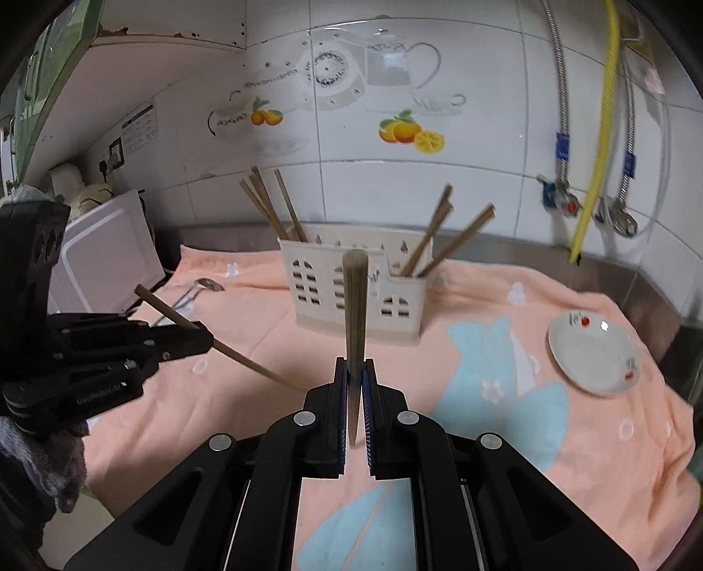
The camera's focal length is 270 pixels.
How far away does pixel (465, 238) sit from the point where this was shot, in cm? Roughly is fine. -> Roughly 25 cm from the viewpoint.
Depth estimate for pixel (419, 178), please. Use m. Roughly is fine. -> Roughly 0.38 m from the viewpoint.
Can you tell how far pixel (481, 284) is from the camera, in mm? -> The depth is 413 mm.
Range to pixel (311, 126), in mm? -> About 372 mm from the camera.
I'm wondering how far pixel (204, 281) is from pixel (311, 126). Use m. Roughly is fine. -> Best guess: 0.35 m.
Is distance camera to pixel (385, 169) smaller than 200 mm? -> No
